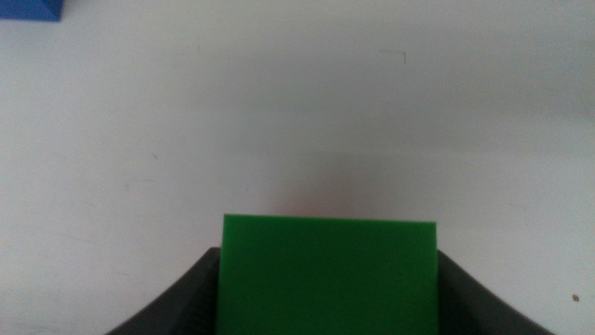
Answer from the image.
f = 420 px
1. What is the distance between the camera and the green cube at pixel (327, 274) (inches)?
Around 3.7 in.
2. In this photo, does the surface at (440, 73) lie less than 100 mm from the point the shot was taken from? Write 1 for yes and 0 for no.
0
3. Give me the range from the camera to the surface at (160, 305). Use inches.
About 3.3 in from the camera.
